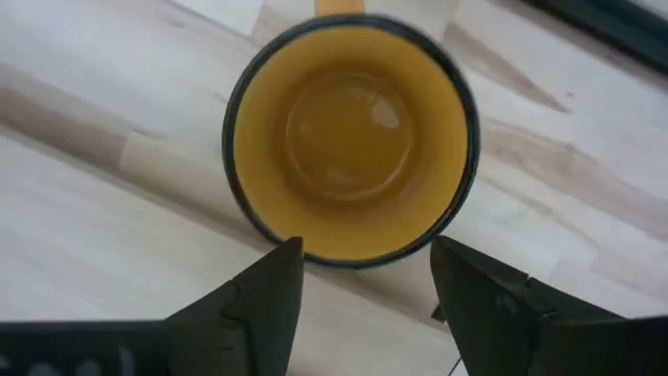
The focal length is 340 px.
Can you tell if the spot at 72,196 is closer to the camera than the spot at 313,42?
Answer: no
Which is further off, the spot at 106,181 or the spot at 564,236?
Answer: the spot at 564,236
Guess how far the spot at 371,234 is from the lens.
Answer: 178 mm
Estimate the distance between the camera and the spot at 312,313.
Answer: 223 mm
